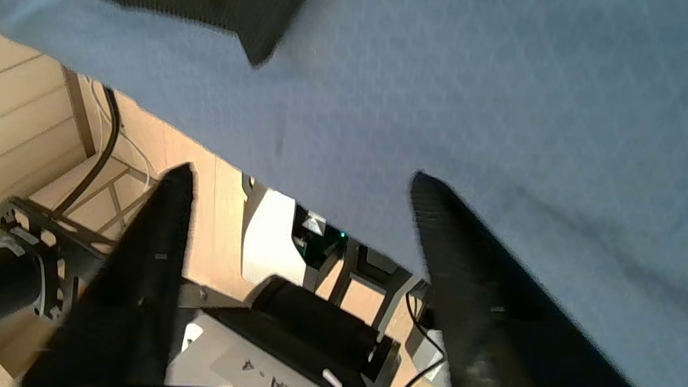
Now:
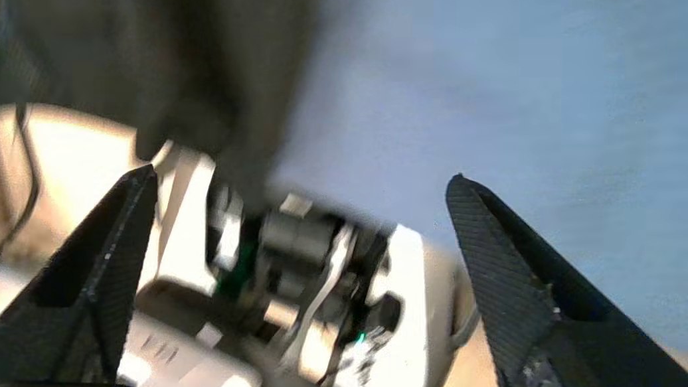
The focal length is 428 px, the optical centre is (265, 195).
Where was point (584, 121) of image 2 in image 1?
out of view
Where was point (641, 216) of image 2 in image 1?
out of view
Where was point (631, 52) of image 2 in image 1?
out of view
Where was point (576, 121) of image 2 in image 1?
out of view
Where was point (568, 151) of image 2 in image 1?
out of view
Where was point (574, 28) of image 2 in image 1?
out of view
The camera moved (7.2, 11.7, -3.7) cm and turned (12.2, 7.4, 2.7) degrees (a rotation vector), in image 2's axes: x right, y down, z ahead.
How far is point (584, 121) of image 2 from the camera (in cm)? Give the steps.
Match in image 1: out of view, so can't triangulate
Depth by eye ≈ 16.5 cm
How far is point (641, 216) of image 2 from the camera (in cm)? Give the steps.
Match in image 1: out of view, so can't triangulate
Depth by eye ≈ 17.5 cm
